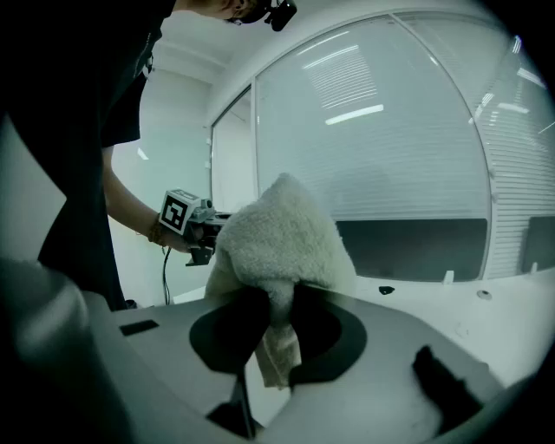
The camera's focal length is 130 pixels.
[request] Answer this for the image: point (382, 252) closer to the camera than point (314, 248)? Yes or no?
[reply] No.
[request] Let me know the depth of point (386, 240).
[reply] Point (386, 240) sits about 17.8 inches away.
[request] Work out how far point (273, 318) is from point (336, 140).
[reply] Somewhere around 28.3 inches.
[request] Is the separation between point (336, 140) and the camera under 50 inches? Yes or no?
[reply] Yes.
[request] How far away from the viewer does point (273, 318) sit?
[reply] Somewhere near 3.5 inches.
